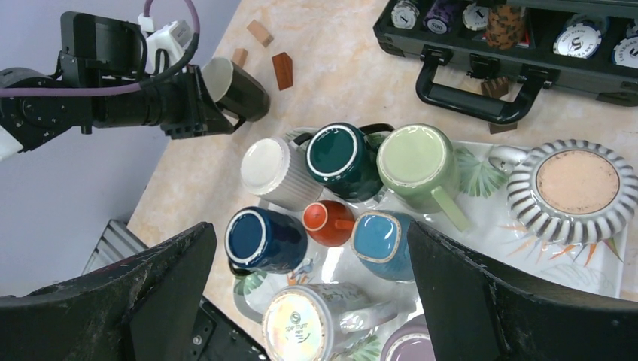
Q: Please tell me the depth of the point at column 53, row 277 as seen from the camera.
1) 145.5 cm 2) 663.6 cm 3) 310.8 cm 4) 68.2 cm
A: 4
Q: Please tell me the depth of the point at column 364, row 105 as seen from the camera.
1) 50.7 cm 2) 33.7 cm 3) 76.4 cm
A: 1
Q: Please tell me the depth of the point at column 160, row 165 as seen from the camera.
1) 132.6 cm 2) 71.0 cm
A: 2
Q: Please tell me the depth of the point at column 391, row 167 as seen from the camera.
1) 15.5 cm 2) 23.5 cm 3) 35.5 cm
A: 3
